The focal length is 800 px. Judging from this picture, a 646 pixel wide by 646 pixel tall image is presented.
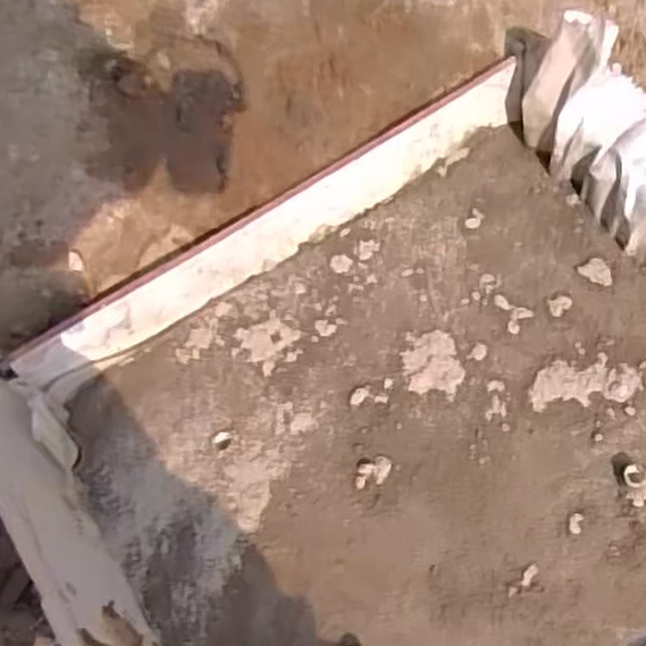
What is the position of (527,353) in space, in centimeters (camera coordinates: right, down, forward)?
(17.4, 2.8, 66.6)

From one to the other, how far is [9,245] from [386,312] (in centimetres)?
31.0

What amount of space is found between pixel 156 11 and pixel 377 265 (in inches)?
12.00

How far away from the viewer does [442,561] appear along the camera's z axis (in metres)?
0.59

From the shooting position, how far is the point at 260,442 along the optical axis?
2.138 ft

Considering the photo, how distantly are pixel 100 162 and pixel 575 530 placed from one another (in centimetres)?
50.0

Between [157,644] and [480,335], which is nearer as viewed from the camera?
[157,644]

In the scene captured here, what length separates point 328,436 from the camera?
0.65 metres

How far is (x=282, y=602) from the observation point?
589 mm

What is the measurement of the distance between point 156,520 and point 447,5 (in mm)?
524

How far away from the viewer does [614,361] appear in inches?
25.80

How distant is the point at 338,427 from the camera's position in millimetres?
651

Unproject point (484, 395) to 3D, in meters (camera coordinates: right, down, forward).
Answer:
(0.135, 0.062, 0.651)

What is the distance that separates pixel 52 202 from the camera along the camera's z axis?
0.72 m

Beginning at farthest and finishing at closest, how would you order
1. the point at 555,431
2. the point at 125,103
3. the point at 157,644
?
the point at 125,103, the point at 555,431, the point at 157,644

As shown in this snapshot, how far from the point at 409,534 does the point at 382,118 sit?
1.208 feet

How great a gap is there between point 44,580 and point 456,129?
1.678ft

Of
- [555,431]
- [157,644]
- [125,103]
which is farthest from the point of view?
[125,103]

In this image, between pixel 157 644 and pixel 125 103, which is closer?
pixel 157 644

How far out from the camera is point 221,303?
0.71 meters

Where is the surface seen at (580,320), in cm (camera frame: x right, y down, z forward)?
(22.3, 0.0, 67.7)

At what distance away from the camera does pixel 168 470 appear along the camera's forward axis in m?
0.65

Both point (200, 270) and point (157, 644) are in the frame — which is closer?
point (157, 644)
